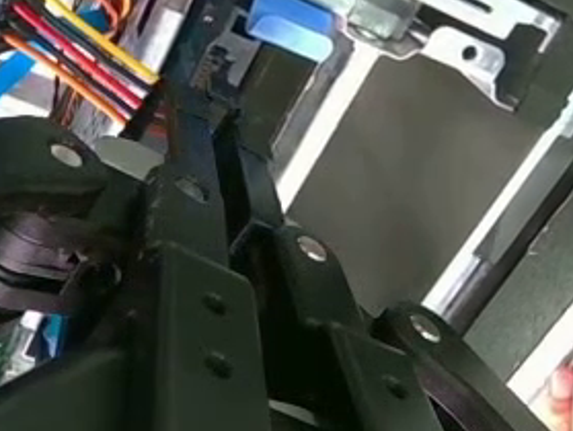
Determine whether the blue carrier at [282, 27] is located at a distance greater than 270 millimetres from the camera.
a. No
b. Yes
a

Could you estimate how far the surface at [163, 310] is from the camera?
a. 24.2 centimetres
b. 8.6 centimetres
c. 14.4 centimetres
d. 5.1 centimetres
b

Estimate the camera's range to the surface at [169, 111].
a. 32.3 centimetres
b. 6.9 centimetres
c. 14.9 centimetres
c

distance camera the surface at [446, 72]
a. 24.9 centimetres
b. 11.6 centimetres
a

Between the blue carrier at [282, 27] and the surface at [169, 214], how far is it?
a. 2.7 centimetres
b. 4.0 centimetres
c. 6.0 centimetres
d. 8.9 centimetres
c

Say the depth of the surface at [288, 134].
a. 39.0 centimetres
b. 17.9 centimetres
b

